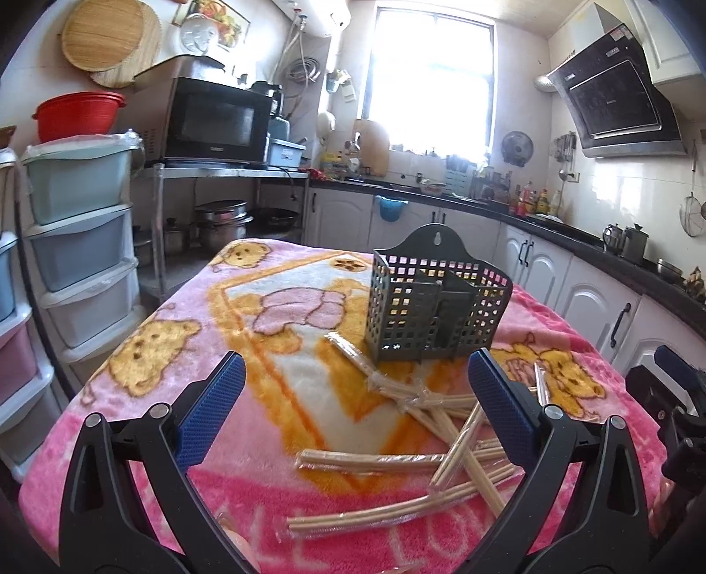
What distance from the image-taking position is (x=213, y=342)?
30.2cm

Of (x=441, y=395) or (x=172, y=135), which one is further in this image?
(x=172, y=135)

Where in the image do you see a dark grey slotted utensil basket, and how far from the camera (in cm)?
(437, 309), 30.3 cm

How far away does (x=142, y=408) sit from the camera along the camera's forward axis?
0.587 ft

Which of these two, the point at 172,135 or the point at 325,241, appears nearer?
the point at 172,135

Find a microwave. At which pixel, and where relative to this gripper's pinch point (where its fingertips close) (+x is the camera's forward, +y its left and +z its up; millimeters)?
(216, 119), offset (531, 422, 539)

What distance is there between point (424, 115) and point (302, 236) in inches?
57.32

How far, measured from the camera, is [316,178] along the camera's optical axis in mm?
1621

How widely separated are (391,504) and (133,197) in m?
1.20

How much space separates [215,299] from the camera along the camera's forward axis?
1.319ft

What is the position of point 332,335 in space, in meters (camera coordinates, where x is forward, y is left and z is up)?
(0.349, 0.025, -0.070)

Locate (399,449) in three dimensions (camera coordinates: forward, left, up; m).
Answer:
(0.200, -0.041, -0.144)

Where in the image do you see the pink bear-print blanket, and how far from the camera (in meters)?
[133,398], 0.185 meters

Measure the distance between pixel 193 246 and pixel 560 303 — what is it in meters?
1.47

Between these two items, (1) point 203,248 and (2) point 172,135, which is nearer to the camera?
(2) point 172,135

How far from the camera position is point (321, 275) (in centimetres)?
56.2

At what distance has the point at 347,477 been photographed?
0.17 m

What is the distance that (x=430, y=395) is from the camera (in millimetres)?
248

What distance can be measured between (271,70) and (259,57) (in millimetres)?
172

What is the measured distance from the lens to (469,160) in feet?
6.21
